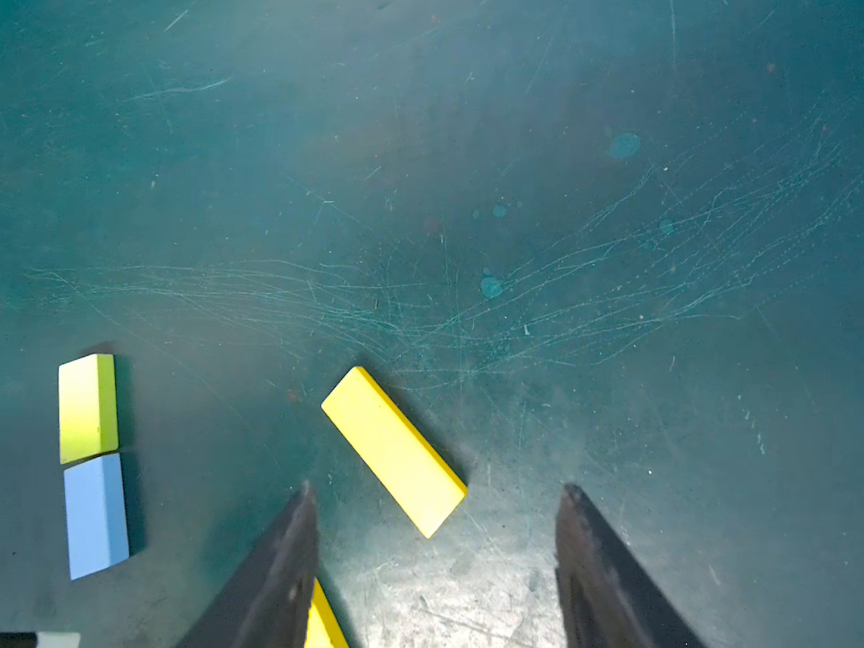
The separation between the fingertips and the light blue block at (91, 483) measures 11.5 in.
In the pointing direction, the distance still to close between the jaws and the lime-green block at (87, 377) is 6.9 in.
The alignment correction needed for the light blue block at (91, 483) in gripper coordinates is 8.4 in to the left and 5.9 in down.
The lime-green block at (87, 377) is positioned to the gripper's left.
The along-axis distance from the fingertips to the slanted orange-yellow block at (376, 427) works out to 5.2 in.
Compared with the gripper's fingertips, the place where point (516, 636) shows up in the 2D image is lower.
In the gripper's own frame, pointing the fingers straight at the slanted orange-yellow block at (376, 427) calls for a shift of 1.2 in to the left and 4.0 in down.
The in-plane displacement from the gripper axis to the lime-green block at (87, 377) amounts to 9.0 in to the left and 4.1 in down.
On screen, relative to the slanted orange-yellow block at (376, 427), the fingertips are lower.
